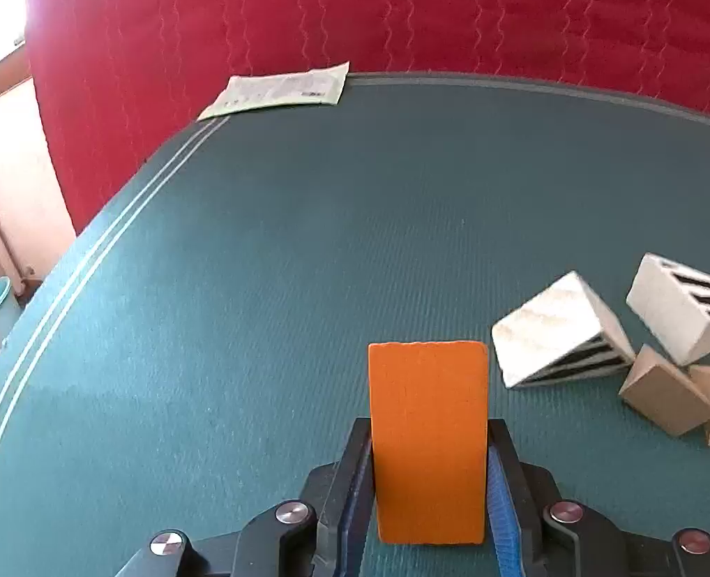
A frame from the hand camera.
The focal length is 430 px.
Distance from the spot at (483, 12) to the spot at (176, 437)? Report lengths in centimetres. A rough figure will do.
Roughly 47 centimetres
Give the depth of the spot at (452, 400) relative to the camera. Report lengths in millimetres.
Roughly 100 millimetres
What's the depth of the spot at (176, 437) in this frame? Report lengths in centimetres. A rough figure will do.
Roughly 15 centimetres
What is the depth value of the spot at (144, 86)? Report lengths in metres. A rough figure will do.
Roughly 0.51 metres
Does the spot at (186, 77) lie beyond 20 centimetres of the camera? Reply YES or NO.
YES
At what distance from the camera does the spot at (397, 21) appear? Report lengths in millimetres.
Roughly 415 millimetres
